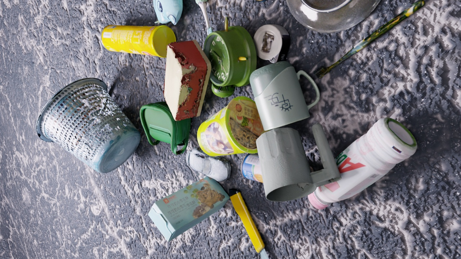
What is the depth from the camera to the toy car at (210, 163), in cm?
76.7
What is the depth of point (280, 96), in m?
0.54
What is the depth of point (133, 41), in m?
0.77
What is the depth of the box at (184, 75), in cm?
69.2
